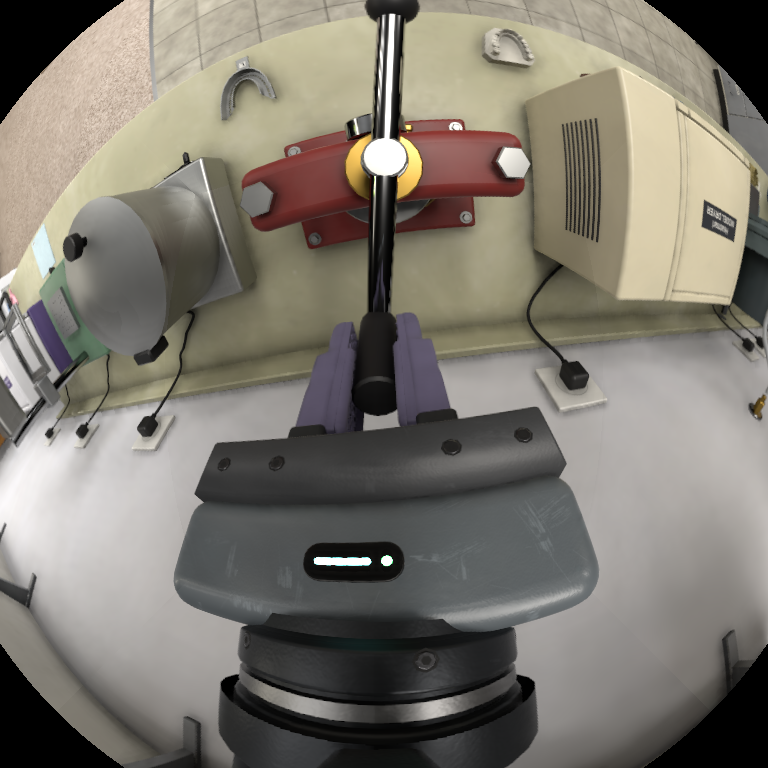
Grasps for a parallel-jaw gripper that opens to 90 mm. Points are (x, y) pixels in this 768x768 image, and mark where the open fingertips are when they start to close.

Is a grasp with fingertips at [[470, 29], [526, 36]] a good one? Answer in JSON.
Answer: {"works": false, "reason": "slips"}

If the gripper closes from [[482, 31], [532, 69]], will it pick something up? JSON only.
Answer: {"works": true}

